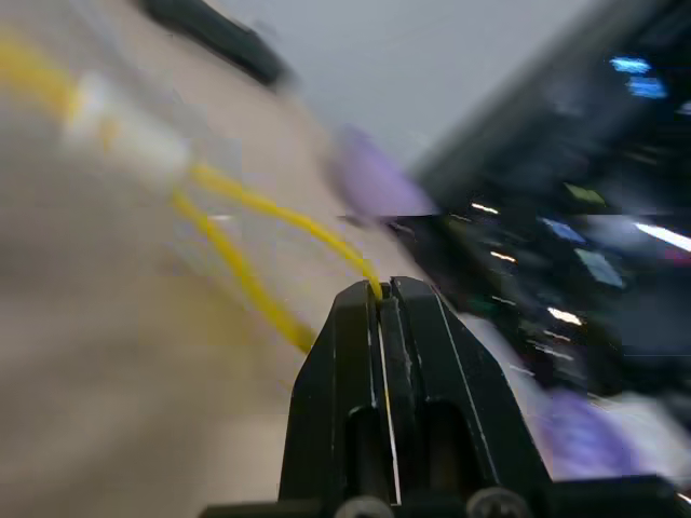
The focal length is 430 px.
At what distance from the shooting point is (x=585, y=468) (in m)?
0.413

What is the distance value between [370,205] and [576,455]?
32.3cm

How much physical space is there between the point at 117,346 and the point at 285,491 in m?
0.107

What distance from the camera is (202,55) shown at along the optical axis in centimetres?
43.2

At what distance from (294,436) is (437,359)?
2.5 centimetres

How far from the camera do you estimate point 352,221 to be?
433 mm

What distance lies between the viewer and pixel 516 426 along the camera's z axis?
2.32 inches

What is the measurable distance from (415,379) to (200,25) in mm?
451

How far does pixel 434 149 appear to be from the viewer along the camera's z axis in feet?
2.515

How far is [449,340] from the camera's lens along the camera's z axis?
7.1cm

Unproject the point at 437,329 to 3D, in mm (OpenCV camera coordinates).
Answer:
(17, 12, 73)

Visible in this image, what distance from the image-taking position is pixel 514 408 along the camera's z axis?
6.1cm

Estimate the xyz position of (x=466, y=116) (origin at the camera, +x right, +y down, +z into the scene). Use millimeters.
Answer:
(228, -253, 761)

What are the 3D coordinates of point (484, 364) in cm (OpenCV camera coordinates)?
(2.3, 1.7, 6.7)

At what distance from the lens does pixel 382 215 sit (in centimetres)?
42.7

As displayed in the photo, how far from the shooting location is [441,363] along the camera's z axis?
0.218 ft

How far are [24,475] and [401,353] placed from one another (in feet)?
0.322

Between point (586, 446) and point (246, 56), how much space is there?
547mm
